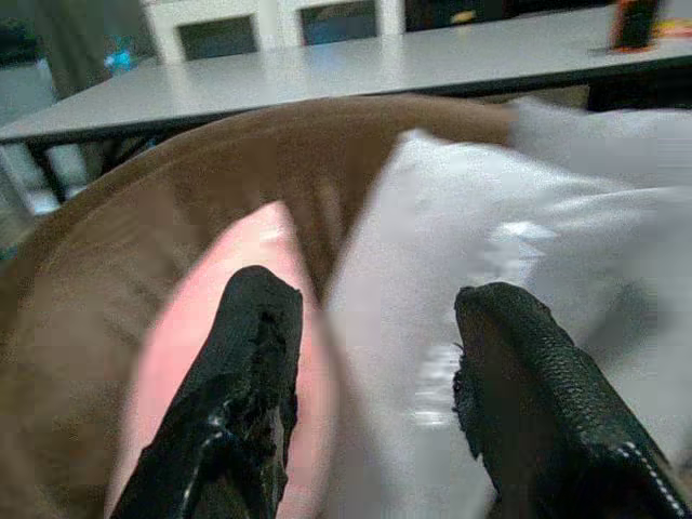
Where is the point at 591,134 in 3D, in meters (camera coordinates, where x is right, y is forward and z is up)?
(0.228, 0.402, 0.111)

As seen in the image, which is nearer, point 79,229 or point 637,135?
point 637,135

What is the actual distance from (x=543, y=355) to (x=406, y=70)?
85.8cm

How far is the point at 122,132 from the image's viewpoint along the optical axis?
0.79 metres

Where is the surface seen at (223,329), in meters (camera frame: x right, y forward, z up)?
(-0.020, 0.072, -0.012)

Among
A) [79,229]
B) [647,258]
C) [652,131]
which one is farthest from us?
[79,229]

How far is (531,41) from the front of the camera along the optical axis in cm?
91.8

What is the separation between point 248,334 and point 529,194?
27.7cm

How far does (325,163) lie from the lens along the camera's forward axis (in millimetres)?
611

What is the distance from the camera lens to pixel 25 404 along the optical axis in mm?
439

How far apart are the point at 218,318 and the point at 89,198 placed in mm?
580

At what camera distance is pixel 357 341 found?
0.38 meters

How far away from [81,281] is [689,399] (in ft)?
1.98

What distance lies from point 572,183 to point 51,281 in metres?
0.53

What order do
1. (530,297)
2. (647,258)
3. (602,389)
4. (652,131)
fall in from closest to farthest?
(602,389)
(530,297)
(647,258)
(652,131)

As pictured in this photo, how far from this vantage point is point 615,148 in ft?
1.24

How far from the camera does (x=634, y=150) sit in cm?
36.4

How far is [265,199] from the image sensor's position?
60.1 centimetres

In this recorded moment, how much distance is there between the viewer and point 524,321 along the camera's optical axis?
0.247 ft

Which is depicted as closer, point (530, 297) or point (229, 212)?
point (530, 297)

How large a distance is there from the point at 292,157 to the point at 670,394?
49.1 centimetres

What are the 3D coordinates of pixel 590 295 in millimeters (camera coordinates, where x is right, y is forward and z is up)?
(157, 279, -27)

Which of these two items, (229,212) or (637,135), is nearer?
(637,135)
